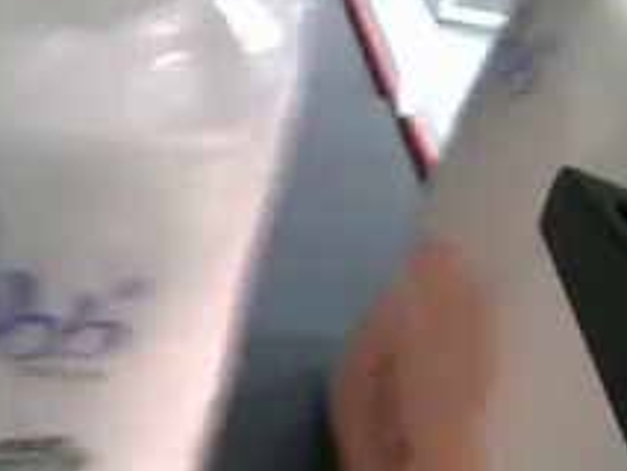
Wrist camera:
How far off is the surface at (122, 345) from the surface at (472, 319)? (Unit: centimetres)
Answer: About 12.7 cm.
How far away does the surface at (498, 428) sit from the point where this was shot? (Unit: centimetres)
Answer: About 22.4 cm.
From the camera's viewpoint, is the surface at (575, 119) closer in than the surface at (163, 331)? Yes or no?
Answer: no
